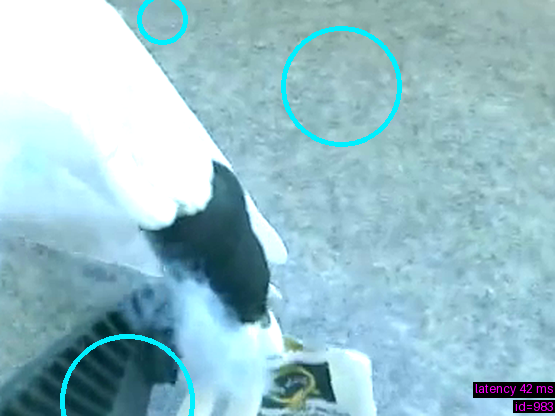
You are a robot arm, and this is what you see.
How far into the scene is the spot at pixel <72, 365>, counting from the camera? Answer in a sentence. It's 9.8 centimetres away.
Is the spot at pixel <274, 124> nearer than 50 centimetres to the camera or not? Yes.
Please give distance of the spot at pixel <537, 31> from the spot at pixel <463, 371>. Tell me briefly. approx 23.6 centimetres
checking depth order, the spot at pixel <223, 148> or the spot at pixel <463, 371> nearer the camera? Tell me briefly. The spot at pixel <463, 371>, it seems.
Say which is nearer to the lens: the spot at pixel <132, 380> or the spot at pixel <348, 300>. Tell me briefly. The spot at pixel <132, 380>, it seems.
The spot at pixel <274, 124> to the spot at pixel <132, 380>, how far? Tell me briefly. Around 25.3 centimetres.
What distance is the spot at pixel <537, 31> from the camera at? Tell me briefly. Around 39.1 centimetres.
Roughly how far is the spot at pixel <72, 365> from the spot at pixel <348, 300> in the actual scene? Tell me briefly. Estimated: 17.8 centimetres.
